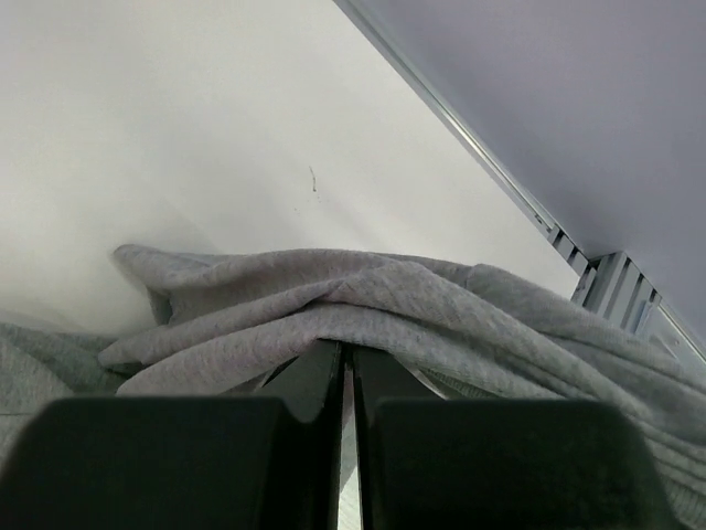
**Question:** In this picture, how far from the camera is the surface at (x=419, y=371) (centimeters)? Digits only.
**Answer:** 11.3

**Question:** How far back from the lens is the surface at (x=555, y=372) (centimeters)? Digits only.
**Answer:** 11.5

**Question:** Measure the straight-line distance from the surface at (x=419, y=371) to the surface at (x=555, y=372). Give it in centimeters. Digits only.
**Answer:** 3.7

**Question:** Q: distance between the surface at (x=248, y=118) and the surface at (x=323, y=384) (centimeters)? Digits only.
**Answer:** 33.7

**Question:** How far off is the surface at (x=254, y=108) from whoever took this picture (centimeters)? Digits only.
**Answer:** 37.7

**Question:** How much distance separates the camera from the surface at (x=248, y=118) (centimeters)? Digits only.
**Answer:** 37.2

